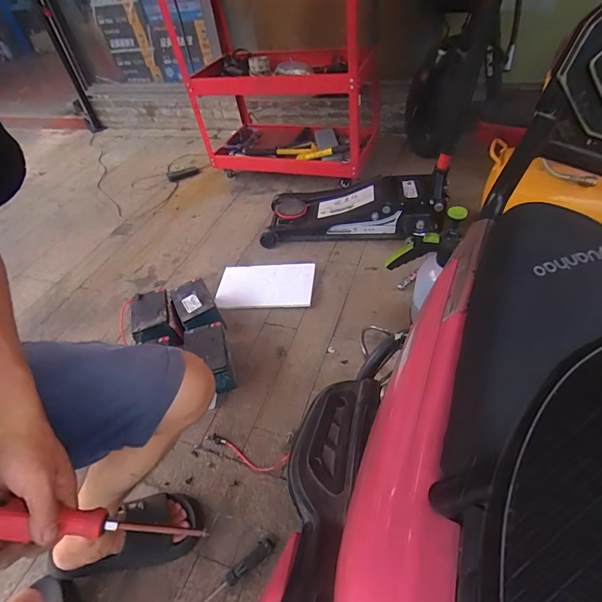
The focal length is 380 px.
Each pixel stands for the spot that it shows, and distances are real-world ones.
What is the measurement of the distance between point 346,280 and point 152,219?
0.809m

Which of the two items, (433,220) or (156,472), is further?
(433,220)

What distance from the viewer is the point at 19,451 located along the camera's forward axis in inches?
13.65

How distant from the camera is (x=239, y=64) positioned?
143.1cm

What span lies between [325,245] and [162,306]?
1.777 ft

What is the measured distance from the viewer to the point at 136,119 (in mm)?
2045

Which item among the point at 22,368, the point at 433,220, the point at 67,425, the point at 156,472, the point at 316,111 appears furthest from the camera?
the point at 316,111

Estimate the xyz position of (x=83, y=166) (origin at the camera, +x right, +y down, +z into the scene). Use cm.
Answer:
(-103.9, -64.3, 182.7)

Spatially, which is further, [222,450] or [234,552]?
[222,450]

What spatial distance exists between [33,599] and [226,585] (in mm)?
295

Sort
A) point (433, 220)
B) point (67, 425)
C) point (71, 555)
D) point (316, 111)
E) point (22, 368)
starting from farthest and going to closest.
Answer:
point (316, 111) → point (433, 220) → point (71, 555) → point (67, 425) → point (22, 368)

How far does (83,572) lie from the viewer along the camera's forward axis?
2.211 feet

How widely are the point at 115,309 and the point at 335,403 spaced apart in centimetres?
87.5

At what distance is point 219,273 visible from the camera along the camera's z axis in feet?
4.100

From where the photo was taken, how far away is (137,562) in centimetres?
68.8

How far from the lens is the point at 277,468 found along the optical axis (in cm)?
78.5

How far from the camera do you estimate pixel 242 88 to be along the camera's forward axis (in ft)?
4.324

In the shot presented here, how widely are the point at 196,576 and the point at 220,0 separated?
5.797 ft

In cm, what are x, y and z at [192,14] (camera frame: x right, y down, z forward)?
(-47.3, -124.5, 166.1)

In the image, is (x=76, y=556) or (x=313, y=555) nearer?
(x=313, y=555)

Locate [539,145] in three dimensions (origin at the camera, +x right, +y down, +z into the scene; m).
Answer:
(0.239, -0.156, 0.383)

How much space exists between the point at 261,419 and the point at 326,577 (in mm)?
515

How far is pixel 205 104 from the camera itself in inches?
71.07
